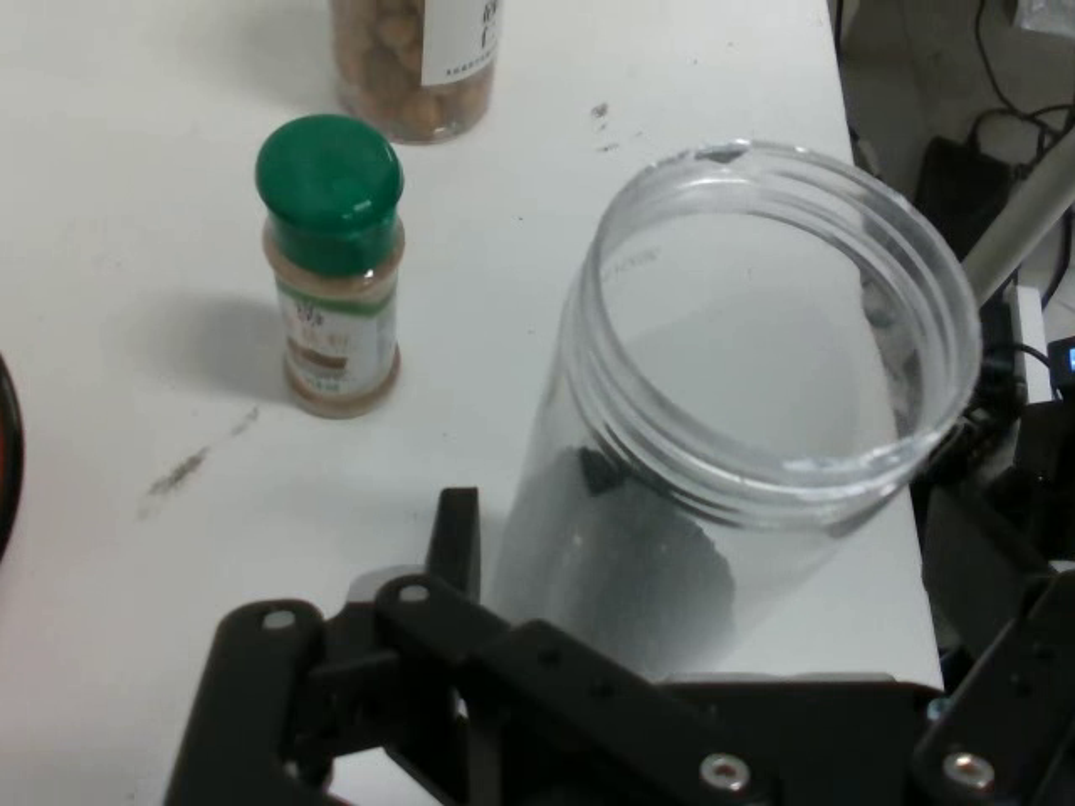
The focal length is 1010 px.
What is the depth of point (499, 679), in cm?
11.2
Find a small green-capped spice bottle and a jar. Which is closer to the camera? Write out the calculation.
Small green-capped spice bottle: pixel (330, 177), depth ≈ 25.1 cm
Jar: pixel (412, 57), depth ≈ 35.8 cm
Depths: 25.1 < 35.8
Answer: small green-capped spice bottle
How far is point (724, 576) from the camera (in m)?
0.17
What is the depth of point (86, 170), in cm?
36.7
